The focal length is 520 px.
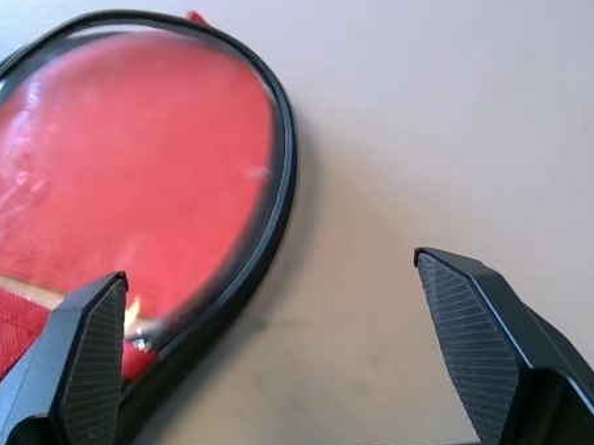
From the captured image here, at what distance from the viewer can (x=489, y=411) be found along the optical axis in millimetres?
95

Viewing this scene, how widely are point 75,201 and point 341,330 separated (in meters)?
0.12

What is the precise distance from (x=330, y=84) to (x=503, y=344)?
18.3cm

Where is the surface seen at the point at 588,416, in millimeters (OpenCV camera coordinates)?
(42, 28, 75)

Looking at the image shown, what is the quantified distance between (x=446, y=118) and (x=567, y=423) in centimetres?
17.7

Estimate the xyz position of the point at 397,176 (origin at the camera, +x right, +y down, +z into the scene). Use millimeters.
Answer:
(43, -20, 228)

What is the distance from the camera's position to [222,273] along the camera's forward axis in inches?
7.94

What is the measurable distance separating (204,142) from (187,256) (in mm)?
54

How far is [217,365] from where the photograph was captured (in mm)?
201

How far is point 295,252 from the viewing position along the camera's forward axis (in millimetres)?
219

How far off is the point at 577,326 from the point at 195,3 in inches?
9.21

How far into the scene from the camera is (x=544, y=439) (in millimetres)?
86

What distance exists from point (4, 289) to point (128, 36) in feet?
0.44

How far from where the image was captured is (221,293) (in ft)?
0.65

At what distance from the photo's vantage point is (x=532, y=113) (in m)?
0.24

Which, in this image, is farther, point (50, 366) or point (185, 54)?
point (185, 54)

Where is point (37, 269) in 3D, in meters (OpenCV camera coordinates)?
(-0.104, 0.019, 0.202)

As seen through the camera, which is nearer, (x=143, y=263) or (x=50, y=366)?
(x=50, y=366)

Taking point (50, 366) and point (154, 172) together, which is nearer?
point (50, 366)

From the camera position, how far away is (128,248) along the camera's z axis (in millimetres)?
207

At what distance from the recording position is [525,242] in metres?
0.21
